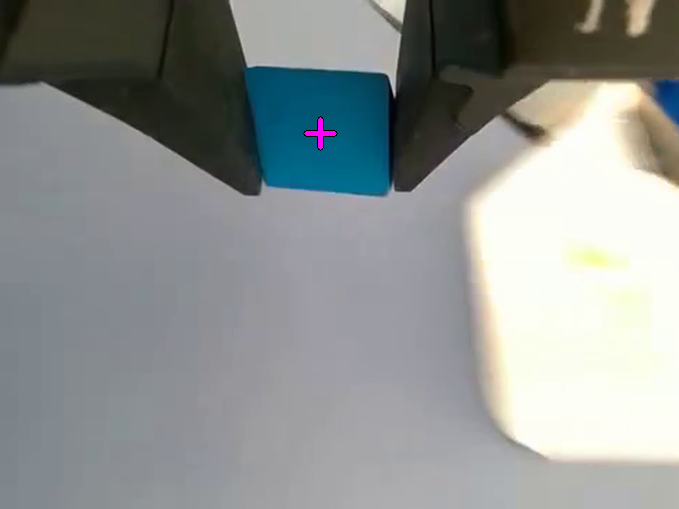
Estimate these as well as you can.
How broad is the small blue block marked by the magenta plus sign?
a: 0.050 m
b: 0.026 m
b
